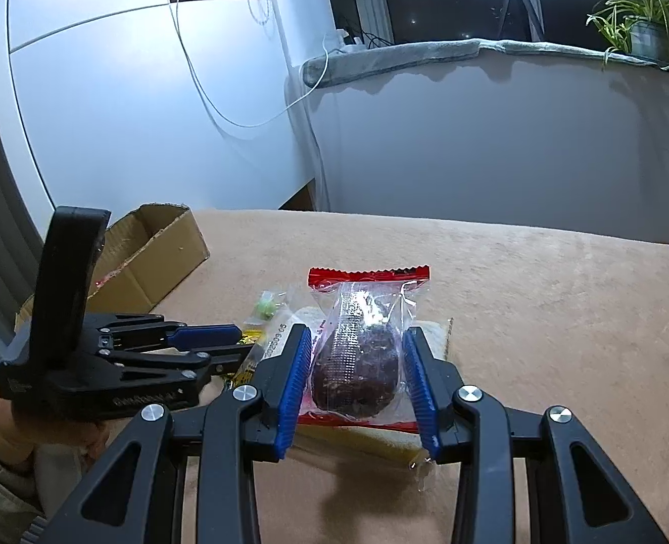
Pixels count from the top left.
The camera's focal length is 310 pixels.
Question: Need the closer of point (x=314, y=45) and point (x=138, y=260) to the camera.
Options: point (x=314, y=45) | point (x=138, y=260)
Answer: point (x=138, y=260)

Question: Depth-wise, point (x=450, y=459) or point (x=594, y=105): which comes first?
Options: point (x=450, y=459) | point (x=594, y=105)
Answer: point (x=450, y=459)

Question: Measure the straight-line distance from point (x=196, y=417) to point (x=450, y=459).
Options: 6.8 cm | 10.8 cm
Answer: 6.8 cm

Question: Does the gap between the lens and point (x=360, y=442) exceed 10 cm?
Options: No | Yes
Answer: Yes

